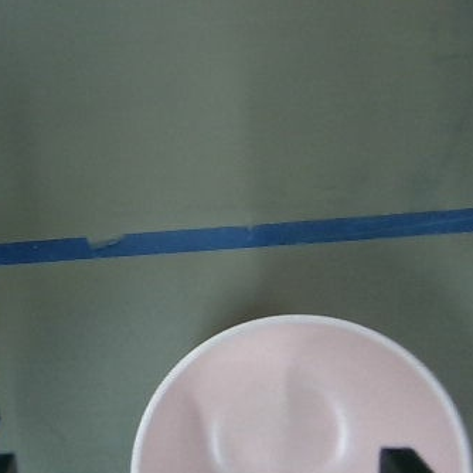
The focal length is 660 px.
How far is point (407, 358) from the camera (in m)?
0.24
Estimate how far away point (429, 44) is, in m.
0.27
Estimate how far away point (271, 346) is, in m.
0.28
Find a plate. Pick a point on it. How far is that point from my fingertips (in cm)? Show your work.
Where the fingertips would meet: pixel (194, 472), depth: about 16.0 cm
Plate: pixel (264, 431), depth: about 28.7 cm
Forward = object depth - fingertip depth = 28.7 - 16.0 = 12.7 cm
Right of the fingertips: about 4.0 cm
Down from the fingertips: about 2.7 cm
Total distance = sqrt(forward^2 + right^2 + down^2) = sqrt(12.7^2 + 4.0^2 + 2.7^2) = 13.6 cm
